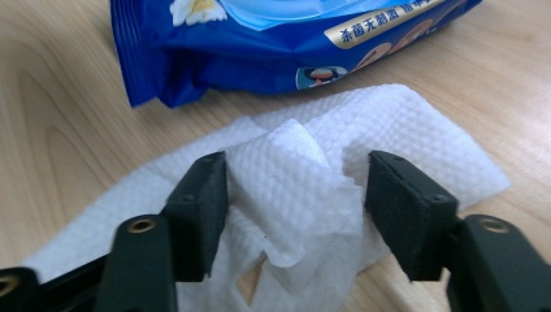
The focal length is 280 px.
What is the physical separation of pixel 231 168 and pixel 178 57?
0.147 feet

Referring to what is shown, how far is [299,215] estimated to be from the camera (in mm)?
80

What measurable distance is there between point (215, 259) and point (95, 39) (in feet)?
0.516

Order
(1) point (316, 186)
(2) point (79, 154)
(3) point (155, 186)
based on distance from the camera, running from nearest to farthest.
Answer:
(1) point (316, 186) < (3) point (155, 186) < (2) point (79, 154)

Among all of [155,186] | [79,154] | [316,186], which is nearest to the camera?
[316,186]

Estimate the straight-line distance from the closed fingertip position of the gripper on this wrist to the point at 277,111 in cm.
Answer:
3.6

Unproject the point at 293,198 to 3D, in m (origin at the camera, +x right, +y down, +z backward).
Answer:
(0.005, 0.012, -0.083)

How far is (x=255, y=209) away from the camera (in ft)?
0.290

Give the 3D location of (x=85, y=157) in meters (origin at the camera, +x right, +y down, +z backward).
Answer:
(-0.084, 0.001, -0.124)

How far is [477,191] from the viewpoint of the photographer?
3.60 inches

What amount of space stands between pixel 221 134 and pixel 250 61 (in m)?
0.035

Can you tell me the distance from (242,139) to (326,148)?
3.3 cm

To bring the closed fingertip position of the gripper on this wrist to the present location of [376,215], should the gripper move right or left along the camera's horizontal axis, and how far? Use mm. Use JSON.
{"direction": "right", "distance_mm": 23}

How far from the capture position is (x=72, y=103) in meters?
0.141

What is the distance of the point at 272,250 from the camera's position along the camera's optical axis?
83 mm

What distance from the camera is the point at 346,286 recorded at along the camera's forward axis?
8.2cm

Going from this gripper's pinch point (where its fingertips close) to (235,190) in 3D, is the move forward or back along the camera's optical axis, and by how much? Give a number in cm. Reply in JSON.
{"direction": "back", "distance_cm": 1.8}

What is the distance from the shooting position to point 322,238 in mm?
79

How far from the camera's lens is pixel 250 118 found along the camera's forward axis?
0.131 metres

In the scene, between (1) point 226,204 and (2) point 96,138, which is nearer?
(1) point 226,204

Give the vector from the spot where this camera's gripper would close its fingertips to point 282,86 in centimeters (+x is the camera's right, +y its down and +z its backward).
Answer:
(-0.6, -3.5, -0.4)

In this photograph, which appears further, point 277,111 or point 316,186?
point 277,111

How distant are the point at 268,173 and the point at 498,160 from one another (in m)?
0.098

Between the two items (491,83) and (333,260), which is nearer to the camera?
(333,260)

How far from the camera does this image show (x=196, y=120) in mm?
132

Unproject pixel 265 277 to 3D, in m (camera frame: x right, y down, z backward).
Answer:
(-0.003, 0.035, -0.082)

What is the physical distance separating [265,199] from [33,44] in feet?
0.594
